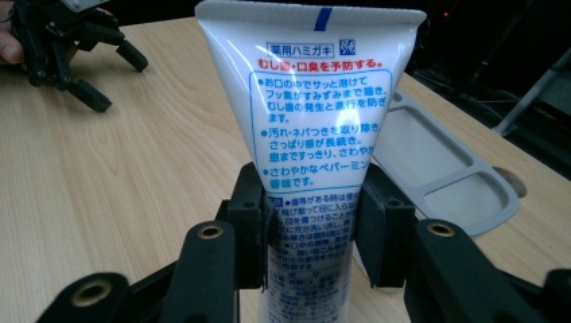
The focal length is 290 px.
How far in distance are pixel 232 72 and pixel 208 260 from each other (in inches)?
1.84

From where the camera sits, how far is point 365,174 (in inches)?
3.40

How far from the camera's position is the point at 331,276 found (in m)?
0.09

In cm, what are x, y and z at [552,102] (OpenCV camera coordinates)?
(131.1, -28.6, 142.4)

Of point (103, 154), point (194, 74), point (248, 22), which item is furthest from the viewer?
point (194, 74)

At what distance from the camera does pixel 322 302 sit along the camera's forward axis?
0.310 ft

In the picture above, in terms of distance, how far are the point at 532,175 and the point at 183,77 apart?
496 millimetres

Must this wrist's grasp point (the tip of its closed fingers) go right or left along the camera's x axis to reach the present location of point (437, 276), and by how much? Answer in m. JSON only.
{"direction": "right", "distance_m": 0.021}

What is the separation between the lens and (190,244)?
0.209ft

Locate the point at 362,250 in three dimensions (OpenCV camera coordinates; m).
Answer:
(0.023, 0.027, 0.086)

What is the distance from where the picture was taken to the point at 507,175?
379mm

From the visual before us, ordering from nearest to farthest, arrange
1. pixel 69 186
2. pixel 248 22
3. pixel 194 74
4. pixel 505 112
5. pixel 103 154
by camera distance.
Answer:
pixel 248 22, pixel 69 186, pixel 103 154, pixel 194 74, pixel 505 112

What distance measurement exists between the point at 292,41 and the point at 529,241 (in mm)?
372

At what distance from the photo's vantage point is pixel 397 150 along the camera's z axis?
22.9 cm

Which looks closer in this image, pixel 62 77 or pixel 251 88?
pixel 251 88

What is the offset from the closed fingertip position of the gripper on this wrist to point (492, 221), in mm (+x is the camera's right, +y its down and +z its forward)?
(119, 31, 67)

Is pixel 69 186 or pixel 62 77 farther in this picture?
pixel 62 77

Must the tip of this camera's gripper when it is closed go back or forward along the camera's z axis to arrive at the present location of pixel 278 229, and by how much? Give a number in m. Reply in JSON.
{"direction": "back", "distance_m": 0.027}

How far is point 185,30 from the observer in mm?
516

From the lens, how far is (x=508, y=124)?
1.62 m

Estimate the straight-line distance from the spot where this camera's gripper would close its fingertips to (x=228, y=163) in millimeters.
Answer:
225

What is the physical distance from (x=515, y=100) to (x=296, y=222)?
95.81 inches

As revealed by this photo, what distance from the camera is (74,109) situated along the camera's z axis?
1.149ft

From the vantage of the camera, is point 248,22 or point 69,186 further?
point 69,186

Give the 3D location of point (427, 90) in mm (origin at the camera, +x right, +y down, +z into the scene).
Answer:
(241, -119, 493)

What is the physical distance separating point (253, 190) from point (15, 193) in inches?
12.05

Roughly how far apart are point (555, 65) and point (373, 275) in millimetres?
1828
